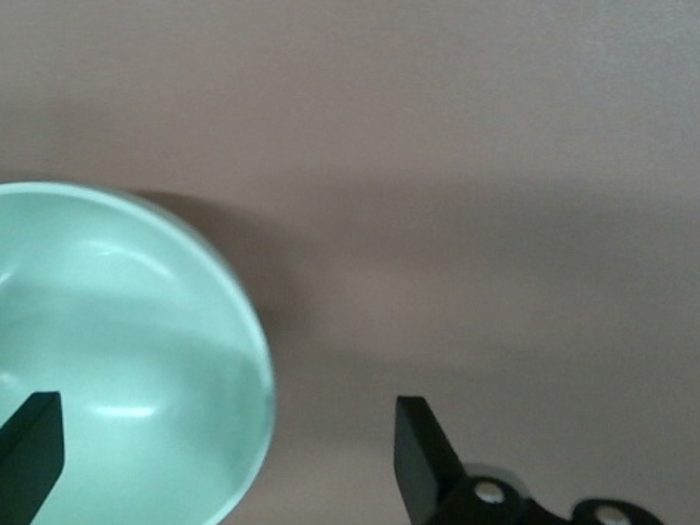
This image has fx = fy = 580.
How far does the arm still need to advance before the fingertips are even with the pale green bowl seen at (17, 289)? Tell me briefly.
About 61 millimetres, forward only.
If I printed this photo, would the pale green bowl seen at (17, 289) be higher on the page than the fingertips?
Yes.
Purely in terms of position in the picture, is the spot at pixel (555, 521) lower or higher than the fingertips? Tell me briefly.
In the picture, the spot at pixel (555, 521) appears lower than the fingertips.
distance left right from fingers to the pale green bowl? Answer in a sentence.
That's 87 millimetres left.
